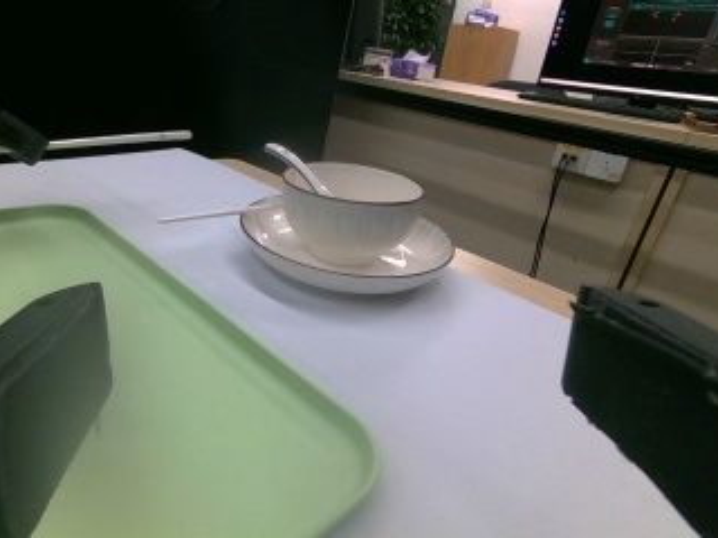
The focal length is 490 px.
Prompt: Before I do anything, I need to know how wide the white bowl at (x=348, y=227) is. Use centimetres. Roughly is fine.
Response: 10 centimetres.

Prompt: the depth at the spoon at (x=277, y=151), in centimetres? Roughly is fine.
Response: 41 centimetres.

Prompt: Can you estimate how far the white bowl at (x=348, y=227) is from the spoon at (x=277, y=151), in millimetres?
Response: 106 millimetres.

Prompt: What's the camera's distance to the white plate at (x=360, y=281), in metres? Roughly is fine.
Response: 0.34 metres.

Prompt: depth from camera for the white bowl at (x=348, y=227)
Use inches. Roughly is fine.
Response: 14 inches.

